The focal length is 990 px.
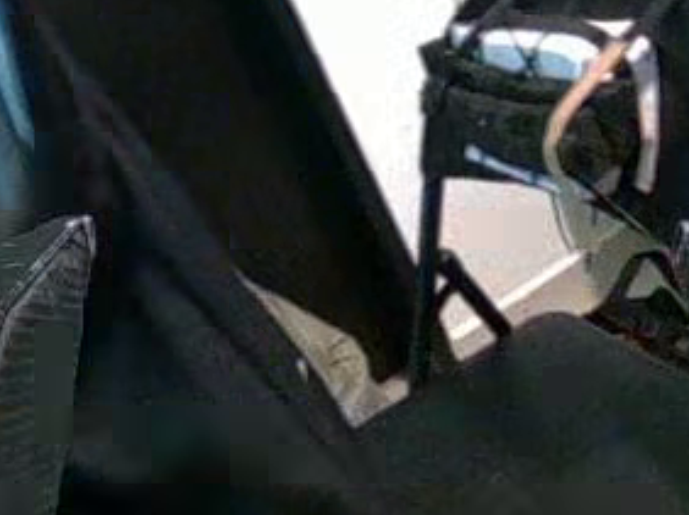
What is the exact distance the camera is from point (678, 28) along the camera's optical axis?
607 millimetres

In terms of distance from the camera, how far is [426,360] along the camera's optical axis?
97.2 centimetres

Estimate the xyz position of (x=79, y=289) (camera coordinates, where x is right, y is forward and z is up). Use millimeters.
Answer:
(-28, 105, -3)

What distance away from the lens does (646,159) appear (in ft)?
2.135

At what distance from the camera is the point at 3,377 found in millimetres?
84

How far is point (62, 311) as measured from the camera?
98 mm

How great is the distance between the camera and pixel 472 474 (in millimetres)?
841

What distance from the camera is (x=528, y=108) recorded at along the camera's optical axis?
0.672 meters

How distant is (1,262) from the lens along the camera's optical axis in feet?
0.334

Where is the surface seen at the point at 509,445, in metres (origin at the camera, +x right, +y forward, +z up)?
(0.135, 0.853, -0.152)

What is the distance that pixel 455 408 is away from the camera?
3.000 feet
